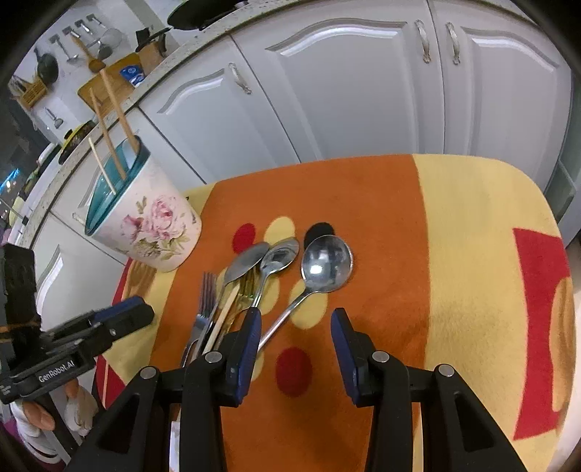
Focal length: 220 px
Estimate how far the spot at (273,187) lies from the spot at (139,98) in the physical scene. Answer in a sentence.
A straight line from the spot at (139,98) to the spot at (273,187) would be 70.9 cm long.

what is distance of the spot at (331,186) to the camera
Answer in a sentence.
The range from the camera to the spot at (331,186) is 21.0 cm.

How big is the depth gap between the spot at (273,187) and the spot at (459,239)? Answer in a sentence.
The front-to-back separation from the spot at (459,239) back to the spot at (273,187) is 10.9 cm.

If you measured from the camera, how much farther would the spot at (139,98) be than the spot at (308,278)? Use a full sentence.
The distance from the camera to the spot at (139,98) minus the distance to the spot at (308,278) comes out to 31.3 cm.

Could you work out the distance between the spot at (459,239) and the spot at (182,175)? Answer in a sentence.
The spot at (459,239) and the spot at (182,175) are 90.9 cm apart.

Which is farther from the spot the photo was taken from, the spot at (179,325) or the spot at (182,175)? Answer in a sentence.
Ranking the spot at (179,325) and the spot at (182,175) by depth, the farther comes out as the spot at (182,175).

